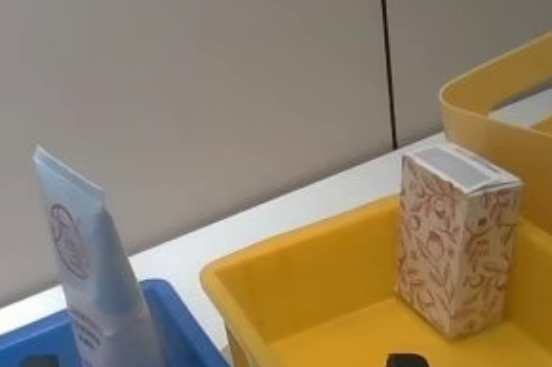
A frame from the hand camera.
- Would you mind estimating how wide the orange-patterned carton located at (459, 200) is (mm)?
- 62 mm.
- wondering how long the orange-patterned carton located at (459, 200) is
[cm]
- 10.1 cm.
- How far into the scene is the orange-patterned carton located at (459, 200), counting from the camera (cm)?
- 37.0 cm.
